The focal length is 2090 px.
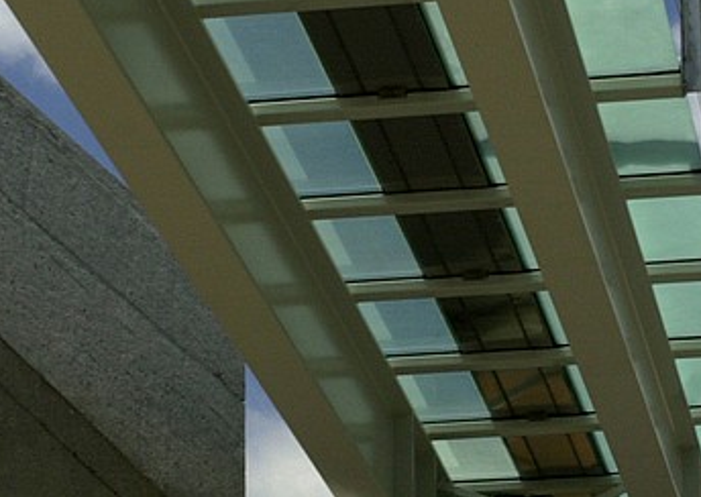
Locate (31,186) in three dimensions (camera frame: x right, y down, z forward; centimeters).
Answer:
(-232, -45, 1529)

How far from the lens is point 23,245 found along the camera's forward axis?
48.9 feet

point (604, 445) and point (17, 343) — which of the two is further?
point (604, 445)

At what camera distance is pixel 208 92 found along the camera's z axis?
1347 centimetres

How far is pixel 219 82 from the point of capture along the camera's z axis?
527 inches

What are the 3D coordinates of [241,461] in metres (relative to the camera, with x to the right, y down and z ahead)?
(-0.95, 1.85, 18.19)

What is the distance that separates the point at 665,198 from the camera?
14184mm

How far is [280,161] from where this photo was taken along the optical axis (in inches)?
559

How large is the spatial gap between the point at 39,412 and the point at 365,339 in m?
3.29

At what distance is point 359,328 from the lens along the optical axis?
16562 millimetres

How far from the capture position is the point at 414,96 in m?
13.2

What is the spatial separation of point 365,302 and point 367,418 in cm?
173

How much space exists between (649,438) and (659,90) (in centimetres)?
407

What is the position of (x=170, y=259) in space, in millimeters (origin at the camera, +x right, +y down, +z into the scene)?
(-1519, 95, 17642)

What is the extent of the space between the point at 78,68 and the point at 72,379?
336 cm

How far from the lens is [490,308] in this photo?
1624 centimetres

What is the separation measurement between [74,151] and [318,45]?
3.87 metres

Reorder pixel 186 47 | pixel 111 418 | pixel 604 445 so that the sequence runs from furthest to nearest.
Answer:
pixel 604 445 → pixel 111 418 → pixel 186 47

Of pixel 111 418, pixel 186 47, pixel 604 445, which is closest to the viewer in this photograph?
pixel 186 47

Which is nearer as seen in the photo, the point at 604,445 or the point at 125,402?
the point at 125,402

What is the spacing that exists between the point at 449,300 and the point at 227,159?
9.47ft

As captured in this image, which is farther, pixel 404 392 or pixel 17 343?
pixel 404 392

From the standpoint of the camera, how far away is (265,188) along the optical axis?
1447cm
